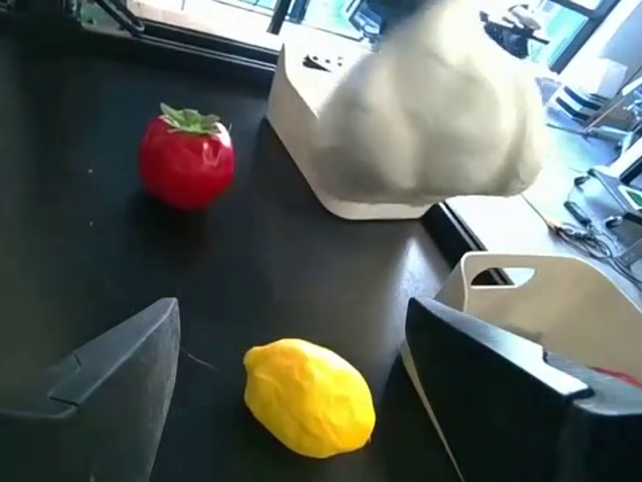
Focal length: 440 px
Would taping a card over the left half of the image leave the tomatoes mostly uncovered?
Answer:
No
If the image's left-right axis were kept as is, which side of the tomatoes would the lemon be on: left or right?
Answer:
Right
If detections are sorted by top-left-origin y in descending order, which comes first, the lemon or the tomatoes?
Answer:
The lemon
